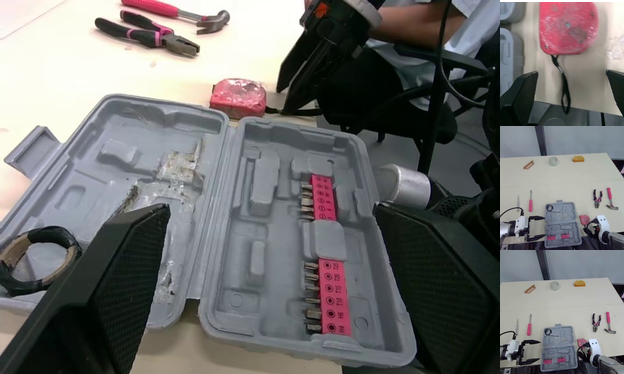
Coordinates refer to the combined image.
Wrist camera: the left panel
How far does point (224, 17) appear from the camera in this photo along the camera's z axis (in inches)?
18.63

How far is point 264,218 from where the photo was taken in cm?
23.2

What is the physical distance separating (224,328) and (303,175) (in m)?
0.144

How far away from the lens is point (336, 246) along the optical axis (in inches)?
8.12

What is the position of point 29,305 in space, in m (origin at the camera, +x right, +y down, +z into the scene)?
(-0.116, 0.063, 0.161)

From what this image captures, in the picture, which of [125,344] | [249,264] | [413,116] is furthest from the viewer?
[413,116]

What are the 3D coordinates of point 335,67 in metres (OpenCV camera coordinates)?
(0.085, -0.119, 0.302)

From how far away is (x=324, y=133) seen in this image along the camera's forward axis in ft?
0.922

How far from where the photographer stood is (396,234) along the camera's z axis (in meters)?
0.088

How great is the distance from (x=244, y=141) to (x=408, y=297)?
218 millimetres

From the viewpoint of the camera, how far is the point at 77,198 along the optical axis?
22.3cm

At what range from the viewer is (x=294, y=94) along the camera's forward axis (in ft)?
1.048

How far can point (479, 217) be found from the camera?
0.307 meters

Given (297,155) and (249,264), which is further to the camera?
(297,155)

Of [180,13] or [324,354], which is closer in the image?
[324,354]

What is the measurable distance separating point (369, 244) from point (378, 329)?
0.197 ft

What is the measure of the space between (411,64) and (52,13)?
2.658ft
